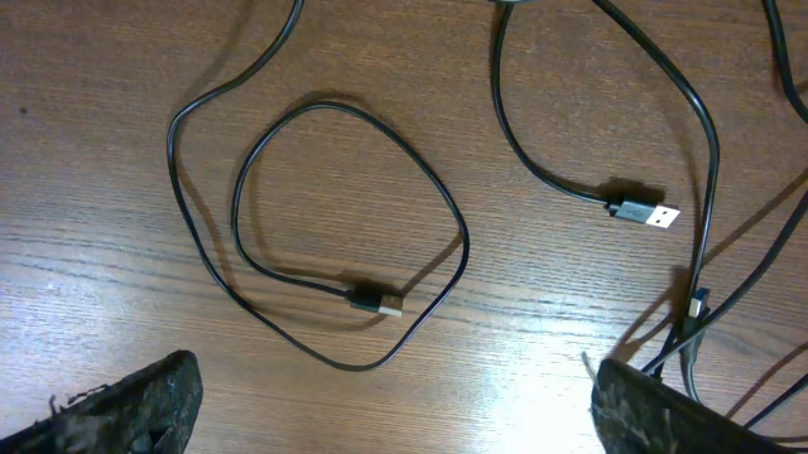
The gripper's remaining advance to be level with the small plug at column 369, row 298 is 12.2cm.
To line the gripper up with the small plug at column 369, row 298, it needs to move 1.8cm to the left.
